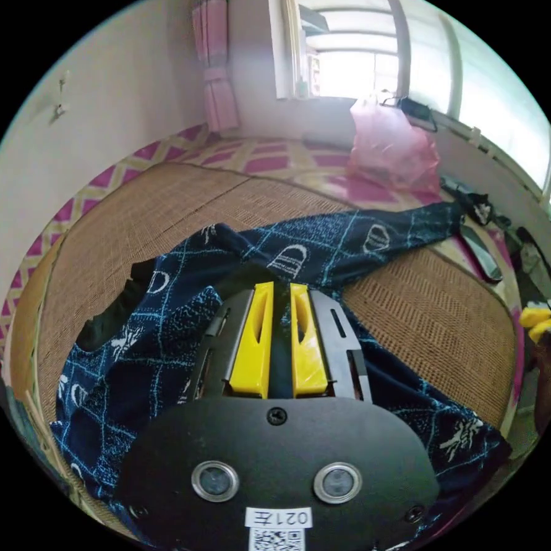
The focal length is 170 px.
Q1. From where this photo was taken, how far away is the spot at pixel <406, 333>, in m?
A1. 0.189

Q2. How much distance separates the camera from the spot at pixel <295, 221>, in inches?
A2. 12.8

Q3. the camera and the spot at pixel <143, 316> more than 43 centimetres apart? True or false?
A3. false

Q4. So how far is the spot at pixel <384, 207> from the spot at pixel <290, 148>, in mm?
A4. 716

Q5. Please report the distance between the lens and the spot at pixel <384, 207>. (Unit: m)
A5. 0.389

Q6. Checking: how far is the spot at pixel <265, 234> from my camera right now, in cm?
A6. 31.0

